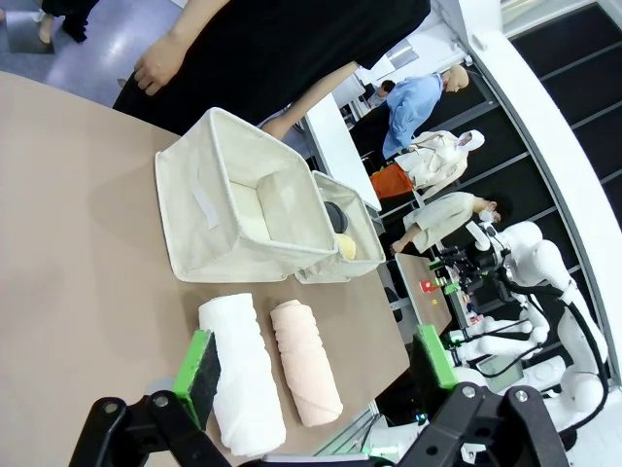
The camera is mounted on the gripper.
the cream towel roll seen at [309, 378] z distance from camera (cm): 54
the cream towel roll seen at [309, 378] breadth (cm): 7
